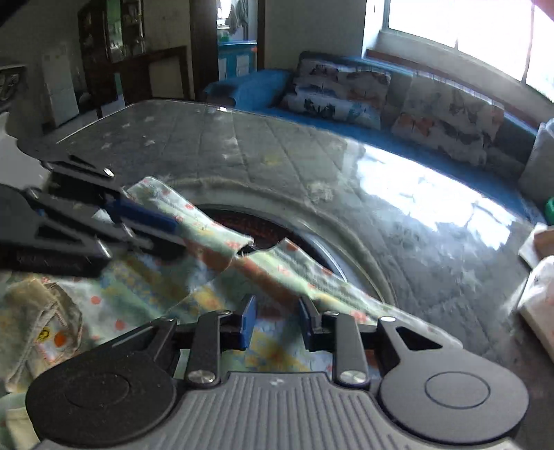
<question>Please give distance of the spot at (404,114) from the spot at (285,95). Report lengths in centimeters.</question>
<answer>It comes to 73.1 centimeters.</answer>
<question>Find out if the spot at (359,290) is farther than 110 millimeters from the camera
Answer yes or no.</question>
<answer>yes</answer>
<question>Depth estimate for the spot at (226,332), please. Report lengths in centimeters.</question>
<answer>Its depth is about 9.3 centimeters.</answer>
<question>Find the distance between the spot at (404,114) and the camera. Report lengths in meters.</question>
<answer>Looks like 1.259 meters.</answer>
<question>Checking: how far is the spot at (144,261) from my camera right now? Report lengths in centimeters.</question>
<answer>18.5 centimeters, roughly.</answer>
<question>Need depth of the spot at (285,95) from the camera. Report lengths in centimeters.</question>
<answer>The camera is 141.5 centimeters from the spot at (285,95).</answer>
